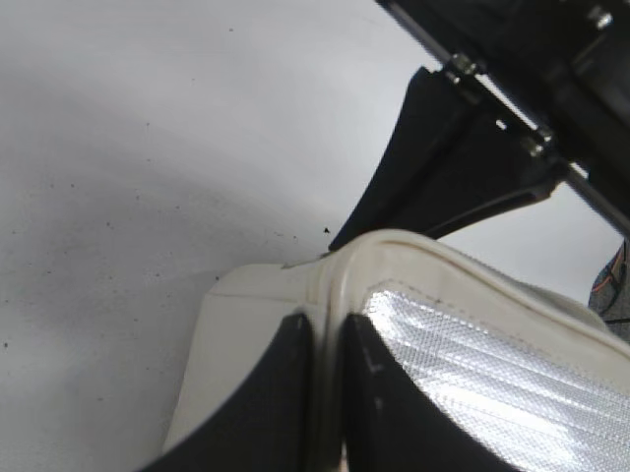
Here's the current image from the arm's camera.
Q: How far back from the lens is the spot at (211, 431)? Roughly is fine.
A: 7 centimeters from the camera.
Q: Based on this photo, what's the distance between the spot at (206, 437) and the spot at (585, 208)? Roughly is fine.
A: It comes to 36 centimeters.
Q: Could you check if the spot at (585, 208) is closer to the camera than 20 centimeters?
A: no
